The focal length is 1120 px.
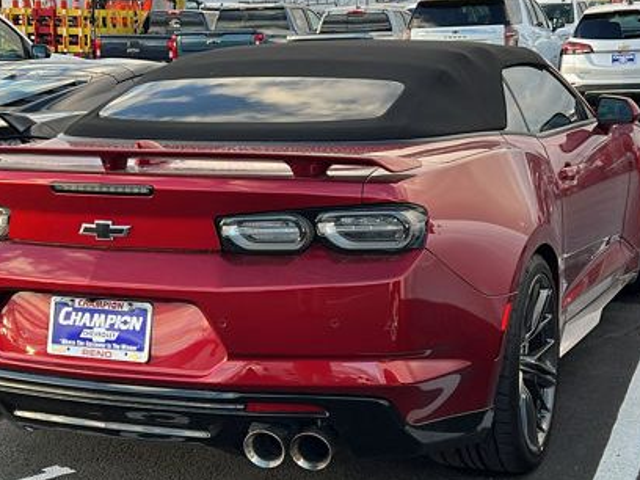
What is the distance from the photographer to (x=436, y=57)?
4.31 m

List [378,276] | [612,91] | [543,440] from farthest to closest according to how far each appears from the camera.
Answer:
[612,91] > [543,440] > [378,276]

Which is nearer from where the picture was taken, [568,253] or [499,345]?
[499,345]

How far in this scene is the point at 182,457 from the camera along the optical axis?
13.1ft

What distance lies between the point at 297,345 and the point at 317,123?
40.1 inches

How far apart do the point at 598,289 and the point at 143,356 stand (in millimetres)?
2513

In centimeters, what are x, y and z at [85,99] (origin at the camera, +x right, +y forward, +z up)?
(-151, 719, 91)

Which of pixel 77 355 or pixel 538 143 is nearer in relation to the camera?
pixel 77 355

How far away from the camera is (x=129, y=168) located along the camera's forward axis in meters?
3.22

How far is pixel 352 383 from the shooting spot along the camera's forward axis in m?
3.06

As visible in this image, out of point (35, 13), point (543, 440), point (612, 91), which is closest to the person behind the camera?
point (543, 440)

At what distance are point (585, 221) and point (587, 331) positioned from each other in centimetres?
50

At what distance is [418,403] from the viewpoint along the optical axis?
3.14 m

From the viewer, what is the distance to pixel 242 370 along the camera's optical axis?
10.1ft

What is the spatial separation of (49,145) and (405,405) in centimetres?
151

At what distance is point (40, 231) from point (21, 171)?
0.66 feet

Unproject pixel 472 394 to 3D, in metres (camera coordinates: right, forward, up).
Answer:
(0.45, 3.31, -0.45)

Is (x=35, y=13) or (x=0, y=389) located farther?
(x=35, y=13)

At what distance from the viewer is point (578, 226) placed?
4.53m

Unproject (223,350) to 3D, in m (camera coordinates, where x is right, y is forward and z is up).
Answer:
(-0.27, 3.09, -0.31)

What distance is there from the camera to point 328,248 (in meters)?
3.07

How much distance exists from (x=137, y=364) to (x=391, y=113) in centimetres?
128

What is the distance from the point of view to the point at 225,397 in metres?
3.08
